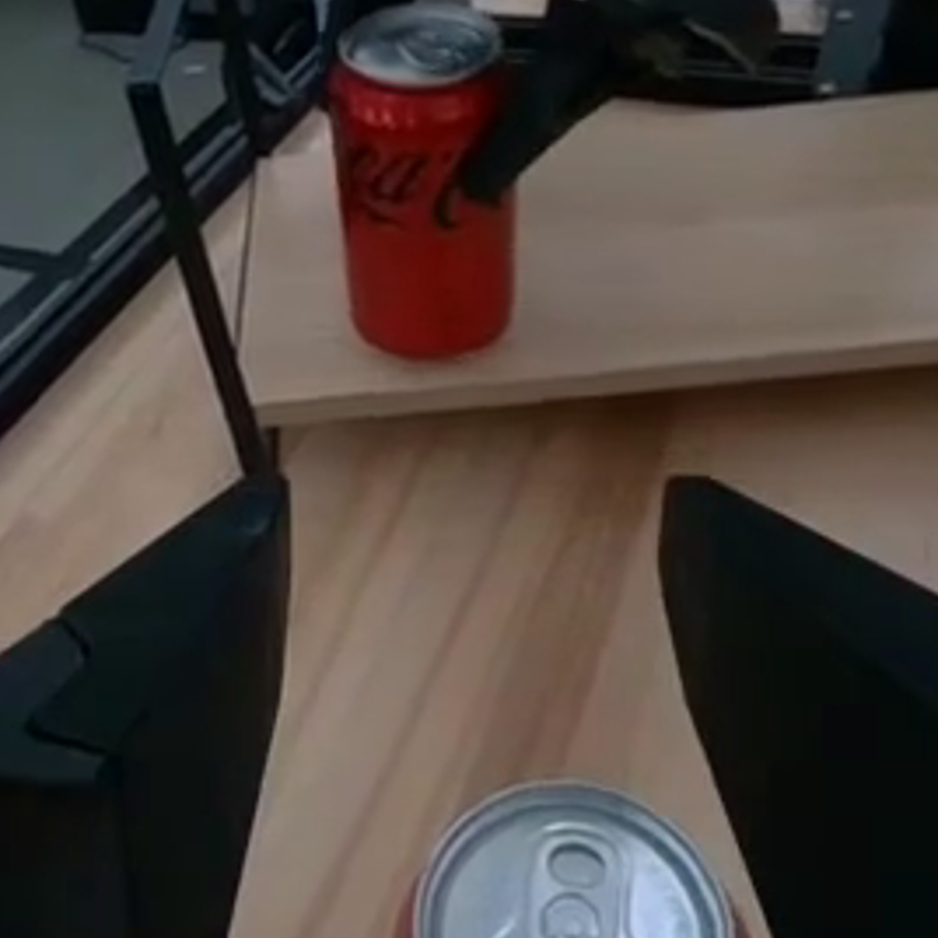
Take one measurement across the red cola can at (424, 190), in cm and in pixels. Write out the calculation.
Actual size ≈ 13.0 cm
Edge pixels: (409, 5), (438, 353)
Apparent size = √((438 − 409)² + (353 − 5)²) = 349 px
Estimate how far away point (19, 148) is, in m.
2.733
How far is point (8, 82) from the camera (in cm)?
304.2
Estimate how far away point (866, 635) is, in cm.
7.3
